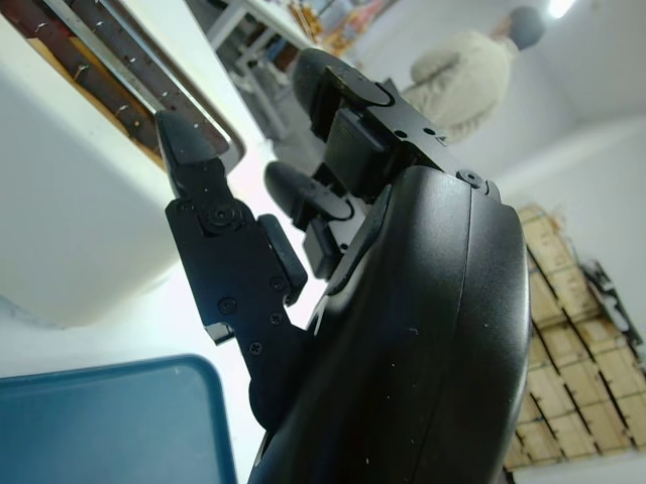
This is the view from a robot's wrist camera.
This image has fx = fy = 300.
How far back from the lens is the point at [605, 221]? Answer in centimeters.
302.7cm
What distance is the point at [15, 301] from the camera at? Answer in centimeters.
19.3cm
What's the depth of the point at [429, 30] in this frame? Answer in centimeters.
364.4cm
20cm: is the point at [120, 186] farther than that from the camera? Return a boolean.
false
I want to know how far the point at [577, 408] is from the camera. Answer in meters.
2.793m
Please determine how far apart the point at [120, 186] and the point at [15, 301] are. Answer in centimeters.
13.5cm
